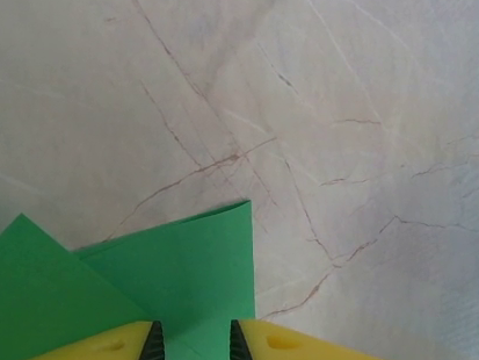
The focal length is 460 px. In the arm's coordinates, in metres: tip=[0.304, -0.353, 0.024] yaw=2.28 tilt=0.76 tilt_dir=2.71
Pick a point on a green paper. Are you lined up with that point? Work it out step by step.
Green paper: at (28, 301)
Where the gripper would land if lowered straight down: (175, 331)
Offset right in the picture ≈ -0.032 m
Offset up in the picture ≈ 0.017 m
Picture right, in the arm's axes = (cos(yaw), sin(yaw)) = (cos(2.28), sin(2.28)) = (-0.651, 0.759)
Picture up, in the arm's axes = (-sin(yaw), cos(yaw)) = (-0.759, -0.651)
Move = offset right · picture right + offset up · picture up = -0.032 · (-0.651, 0.759) + 0.017 · (-0.759, -0.651) = (0.008, -0.035) m
Target = tip + move = (0.304, -0.353) + (0.008, -0.035) = (0.312, -0.388) m
Distance to move = √(0.008² + (-0.035)²) = 0.036 m
Lined up (within 0.02 m)? 0.036 ≥ 0.02, so no
